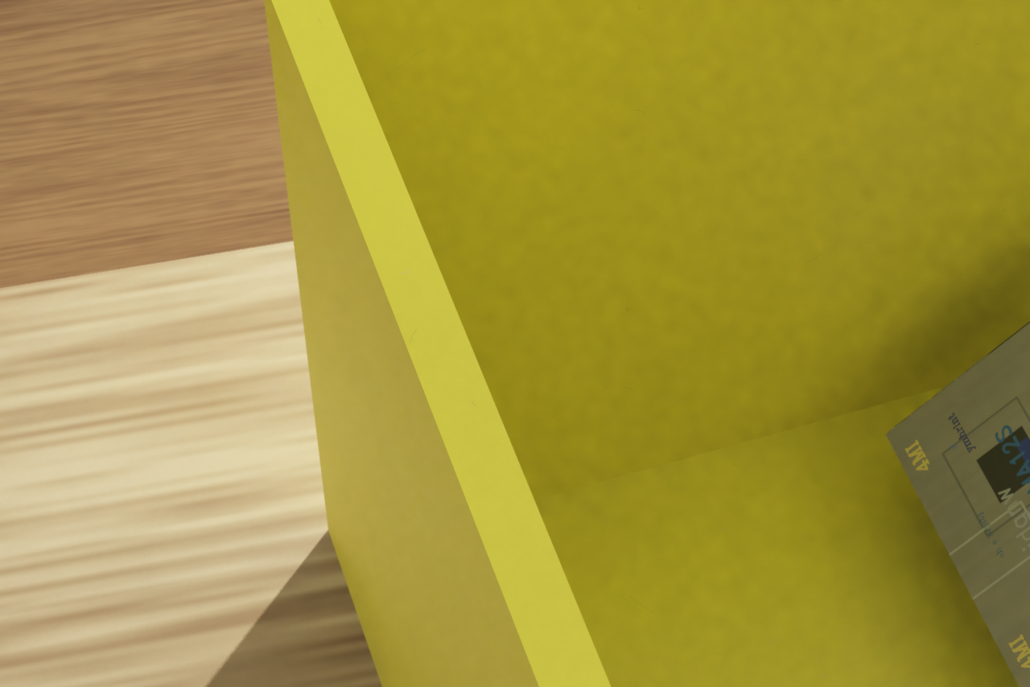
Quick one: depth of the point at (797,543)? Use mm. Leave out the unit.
557
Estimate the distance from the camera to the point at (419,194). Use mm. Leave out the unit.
474
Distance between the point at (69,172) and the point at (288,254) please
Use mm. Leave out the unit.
1091
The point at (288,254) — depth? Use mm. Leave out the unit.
616
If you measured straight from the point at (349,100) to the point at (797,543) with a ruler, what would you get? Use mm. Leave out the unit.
191
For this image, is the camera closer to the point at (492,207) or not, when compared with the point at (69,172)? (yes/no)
Yes
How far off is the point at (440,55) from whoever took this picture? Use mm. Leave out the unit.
448
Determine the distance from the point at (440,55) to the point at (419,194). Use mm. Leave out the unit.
36
